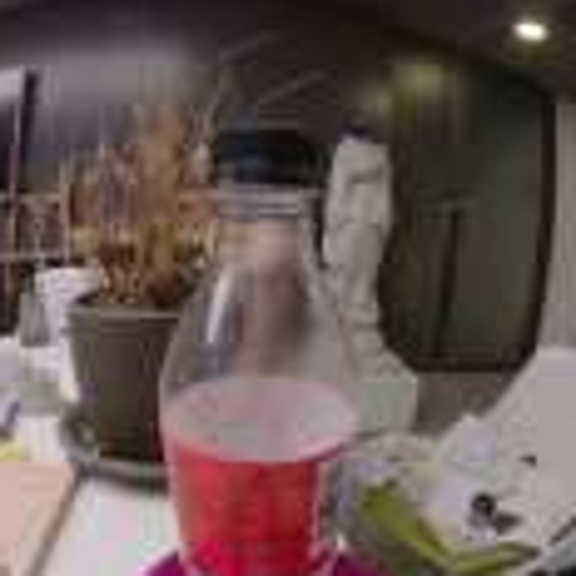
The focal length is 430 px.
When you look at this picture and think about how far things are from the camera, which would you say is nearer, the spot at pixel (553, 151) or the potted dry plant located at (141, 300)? I'd say the potted dry plant located at (141, 300).
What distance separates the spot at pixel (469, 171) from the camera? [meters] I'd estimate 3.03 meters.
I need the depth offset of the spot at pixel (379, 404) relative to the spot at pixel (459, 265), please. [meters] Looks like -0.95 meters.
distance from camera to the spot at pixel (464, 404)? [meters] The spot at pixel (464, 404) sits about 2.71 meters away.
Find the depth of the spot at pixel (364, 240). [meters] About 2.29 meters from the camera.
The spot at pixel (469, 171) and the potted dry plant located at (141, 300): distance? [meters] About 3.12 meters apart.
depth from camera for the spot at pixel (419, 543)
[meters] I'd say 0.74 meters.
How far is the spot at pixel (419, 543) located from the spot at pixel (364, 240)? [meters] Straight line: 1.73 meters.
